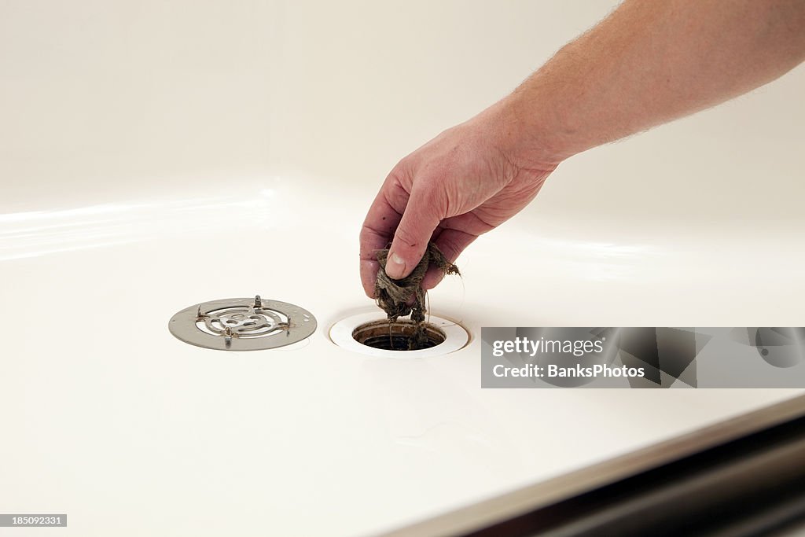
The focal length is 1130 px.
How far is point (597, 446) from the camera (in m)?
0.642
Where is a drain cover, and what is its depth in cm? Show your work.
Position in the image: (241, 324)
Endpoints: (169, 325), (315, 324)
Size in the image = sqrt((315 - 169)**2 + (325 - 324)**2) = 146 px
Actual size ~ 10.6 cm
Depth = focal length * actual size / size in the image = 1130 * 10.6 / 146 = 82.0 cm
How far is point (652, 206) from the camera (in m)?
0.960
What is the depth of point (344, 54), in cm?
108.5
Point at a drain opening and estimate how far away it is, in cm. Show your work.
Position in the image: (396, 335)
Endpoints: (352, 334), (446, 336)
Size in the image = sqrt((446 - 352)**2 + (336 - 334)**2) = 94 px
Actual size ~ 6.9 cm
Depth = focal length * actual size / size in the image = 1130 * 6.9 / 94 = 82.9 cm
